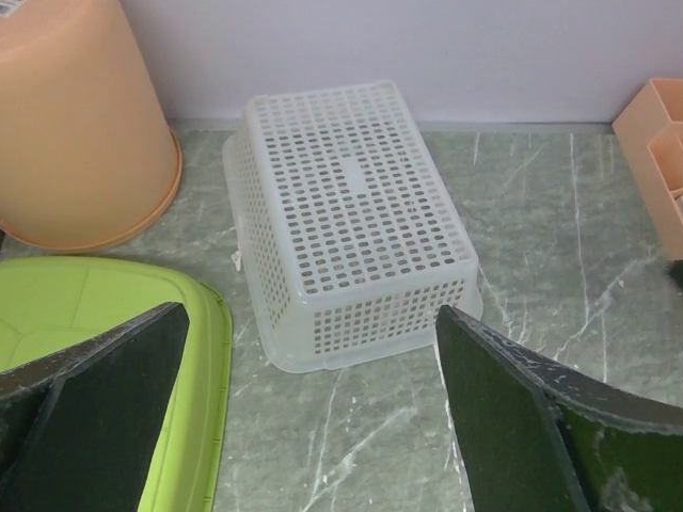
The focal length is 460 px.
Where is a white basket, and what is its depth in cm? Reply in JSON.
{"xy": [359, 258], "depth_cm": 45.8}
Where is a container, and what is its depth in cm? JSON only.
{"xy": [14, 79], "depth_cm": 36.5}
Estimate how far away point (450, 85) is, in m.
0.641
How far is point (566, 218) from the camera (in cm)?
62.7
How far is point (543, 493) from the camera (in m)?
0.077
